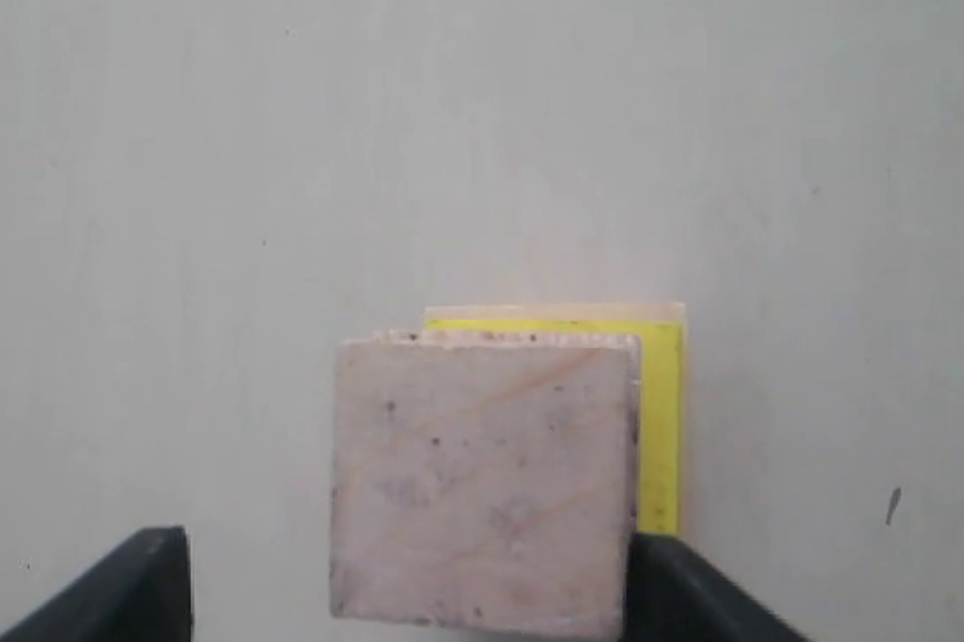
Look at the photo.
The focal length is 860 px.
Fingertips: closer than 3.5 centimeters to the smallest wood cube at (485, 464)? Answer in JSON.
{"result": true}
